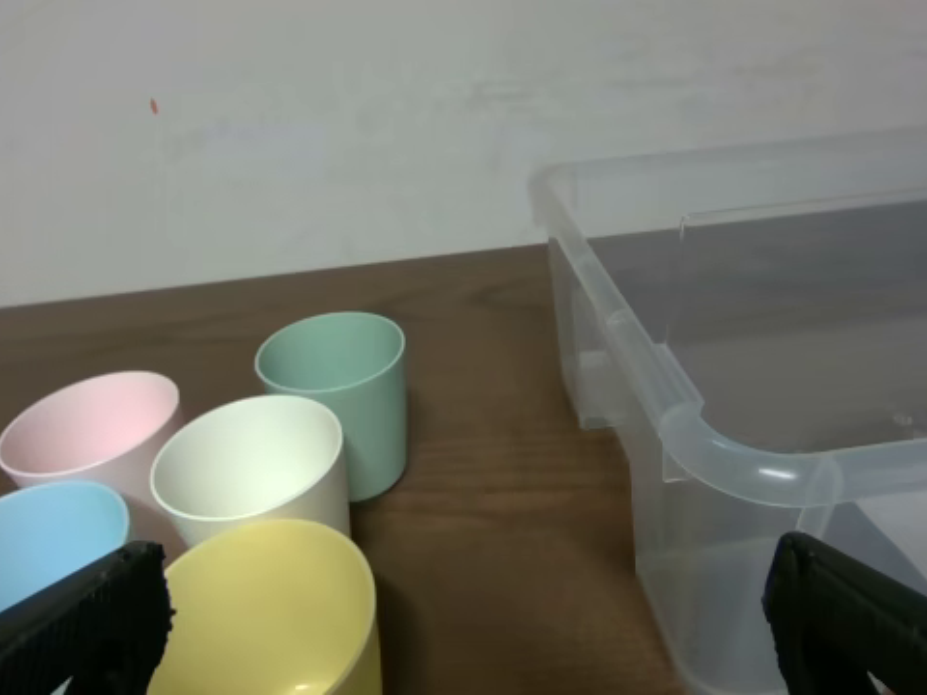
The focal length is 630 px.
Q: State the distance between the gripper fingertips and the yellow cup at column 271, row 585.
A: Looks like 15.6 centimeters.
